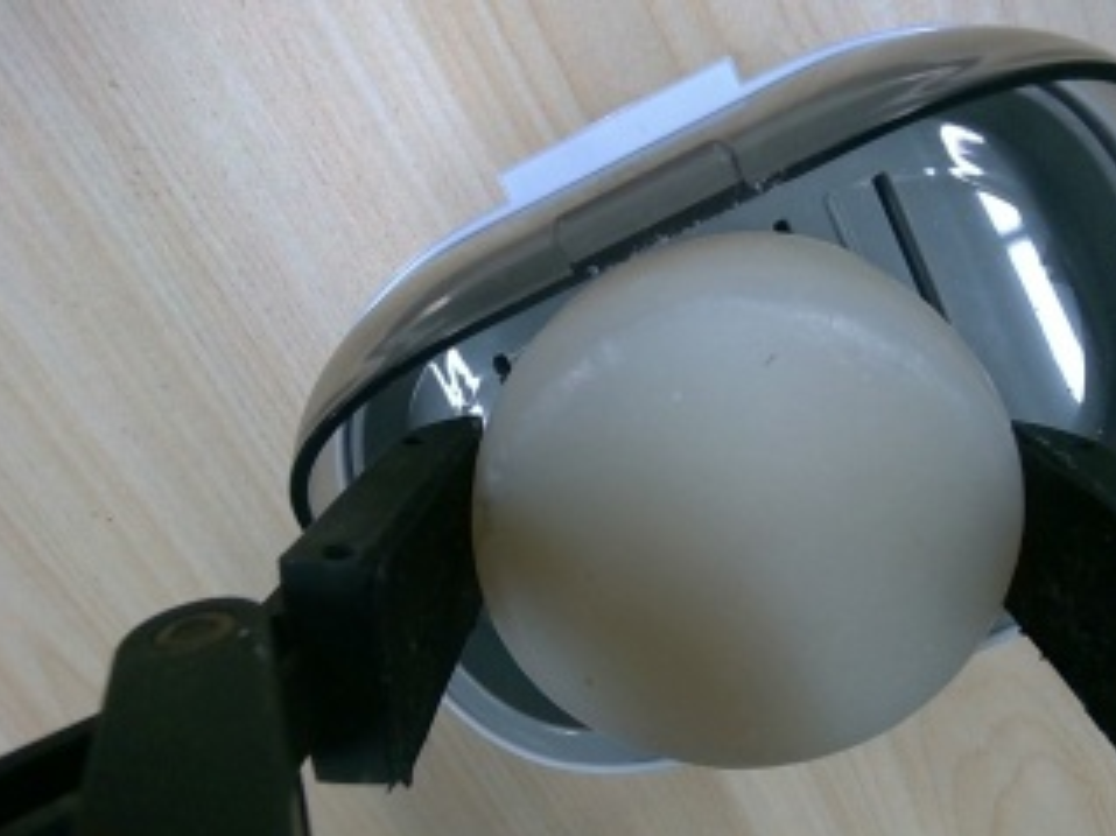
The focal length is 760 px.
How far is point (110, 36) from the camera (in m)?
0.141
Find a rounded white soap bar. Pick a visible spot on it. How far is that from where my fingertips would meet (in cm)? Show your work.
Where the fingertips would meet: at (730, 463), depth ≈ 11.2 cm
Rounded white soap bar: at (750, 477), depth ≈ 7.7 cm
Forward = object depth − fingertip depth = 7.7 − 11.2 = -3.5 cm
Right of the fingertips ≈ -0.1 cm
Down from the fingertips ≈ -0.1 cm
Total distance = √(forward² + right² + down²) = √((-3.5)² + (-0.1)² + (-0.1)²) = 3.5 cm
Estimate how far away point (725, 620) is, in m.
0.081
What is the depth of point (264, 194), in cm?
14.9
